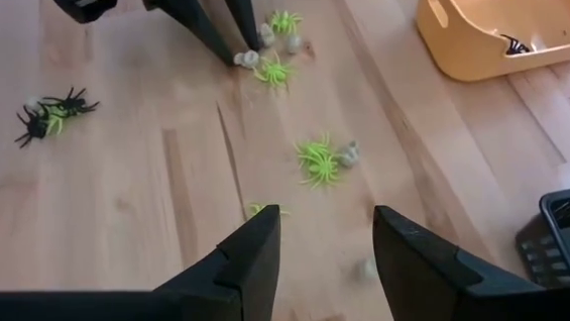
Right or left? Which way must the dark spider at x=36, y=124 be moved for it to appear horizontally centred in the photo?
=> Right
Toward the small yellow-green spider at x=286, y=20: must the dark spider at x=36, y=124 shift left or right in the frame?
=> Right
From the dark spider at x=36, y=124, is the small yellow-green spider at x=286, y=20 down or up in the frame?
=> Up
